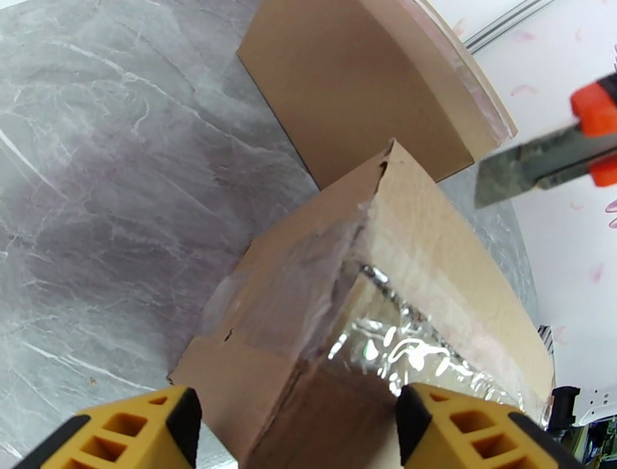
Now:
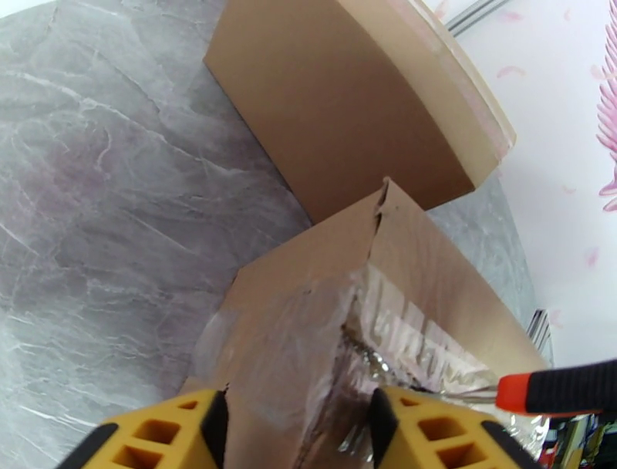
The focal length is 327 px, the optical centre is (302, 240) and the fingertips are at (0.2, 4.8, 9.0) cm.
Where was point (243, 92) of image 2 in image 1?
[271, 82]
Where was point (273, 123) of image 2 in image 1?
[297, 108]
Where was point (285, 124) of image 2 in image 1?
[308, 109]
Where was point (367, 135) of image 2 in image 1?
[379, 116]
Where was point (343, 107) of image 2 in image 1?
[359, 92]
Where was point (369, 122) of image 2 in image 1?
[381, 104]
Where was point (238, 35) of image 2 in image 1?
[270, 30]
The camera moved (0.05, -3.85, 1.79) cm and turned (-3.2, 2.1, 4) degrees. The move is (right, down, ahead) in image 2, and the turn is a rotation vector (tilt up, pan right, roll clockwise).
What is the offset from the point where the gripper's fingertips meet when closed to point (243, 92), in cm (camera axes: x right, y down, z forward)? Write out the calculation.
Match in image 1: (271, 82)
Lens distortion: too large to triangulate
Estimated depth ≈ 26.5 cm
Right of the camera ≈ -5.2 cm
Down from the camera ≈ -13.2 cm
Offset = (right, down, depth) - fingertips = (-5.2, -13.2, 26.5) - (0.2, 4.8, 9.0) = (-5.4, -18.0, 17.5) cm
Is that point where the fingertips would close? no
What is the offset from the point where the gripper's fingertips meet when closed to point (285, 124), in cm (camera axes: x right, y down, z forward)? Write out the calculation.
Match in image 1: (308, 109)
Lens distortion: too large to triangulate
Estimated depth ≈ 25.0 cm
Right of the camera ≈ -1.3 cm
Down from the camera ≈ -9.3 cm
Offset = (right, down, depth) - fingertips = (-1.3, -9.3, 25.0) - (0.2, 4.8, 9.0) = (-1.5, -14.1, 16.0) cm
Is that point where the fingertips would close? no
